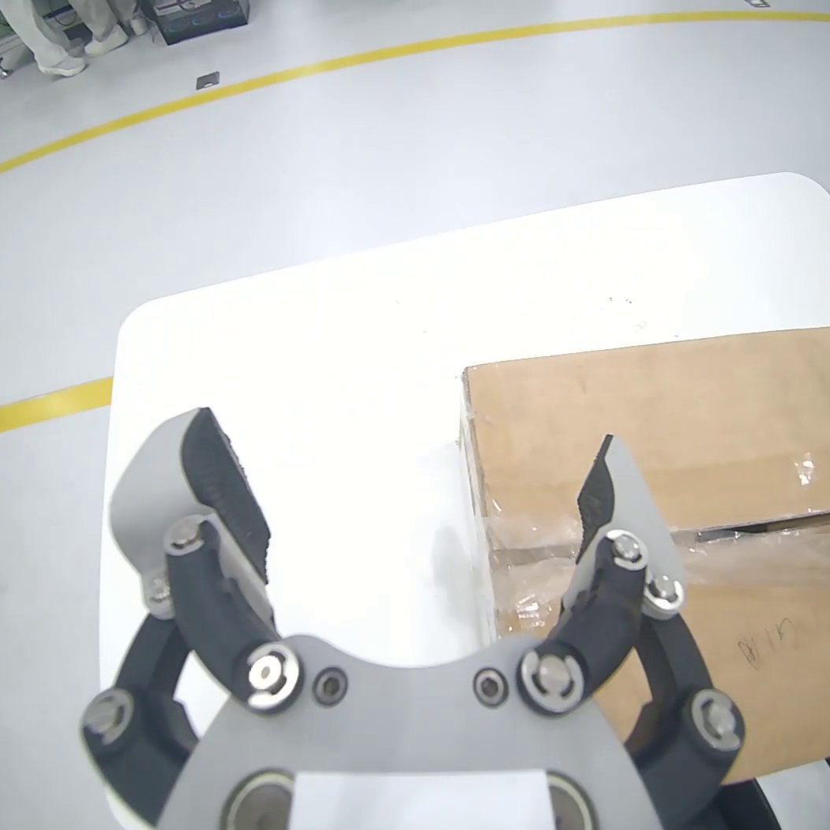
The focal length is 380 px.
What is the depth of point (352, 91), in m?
1.577
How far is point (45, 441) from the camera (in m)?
1.129
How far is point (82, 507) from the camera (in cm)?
105.2
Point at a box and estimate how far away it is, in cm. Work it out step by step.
Position in the image: (774, 433)
Edges: (689, 342), (737, 779)
Span in the image = √((737 - 689)² + (779 - 342)²) = 440 px
True span ≈ 24.2 cm
Distance = focal length × true span / span in the image = 380 × 24.2 / 440 = 20.9 cm
